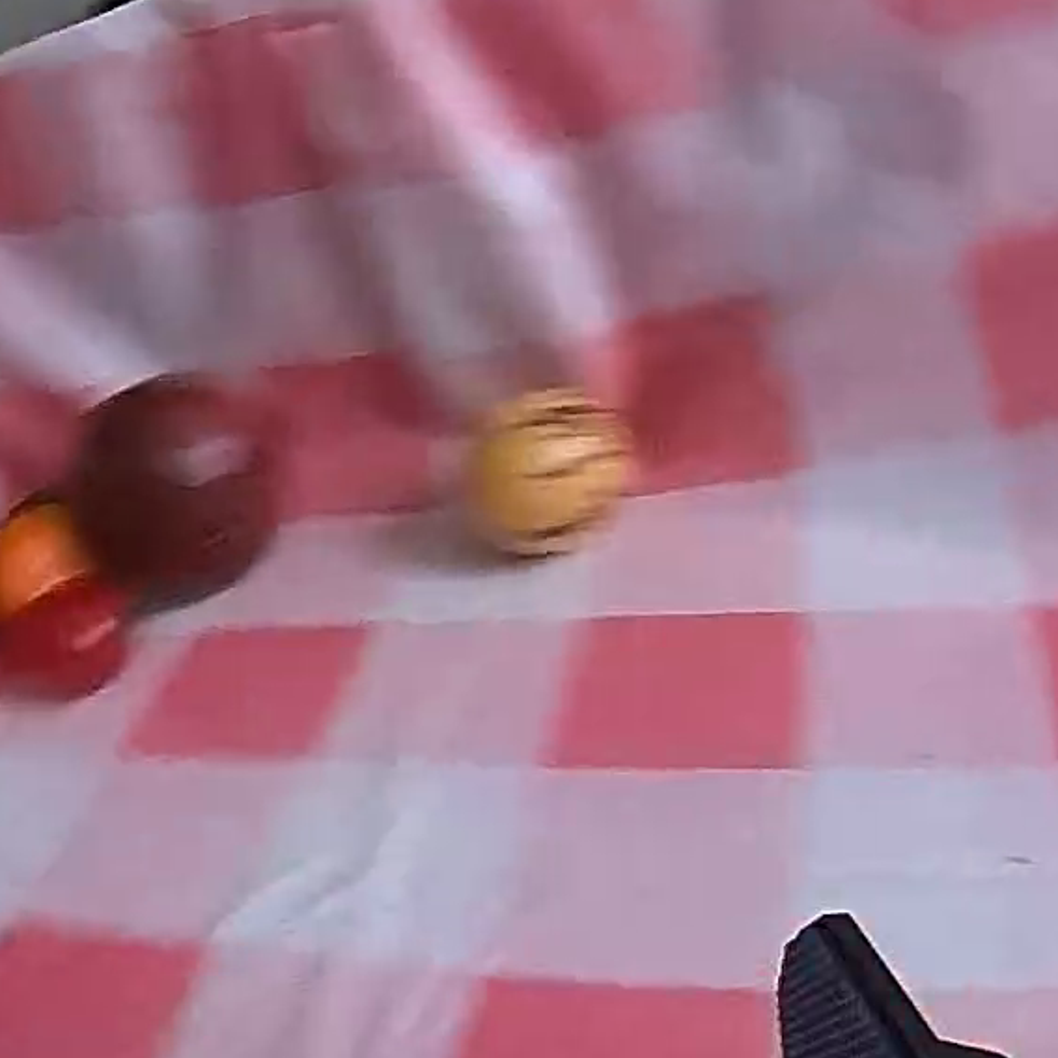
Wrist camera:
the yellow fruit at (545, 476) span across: 52 millimeters.
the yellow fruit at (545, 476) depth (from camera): 294 millimeters.
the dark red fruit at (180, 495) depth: 319 millimeters.
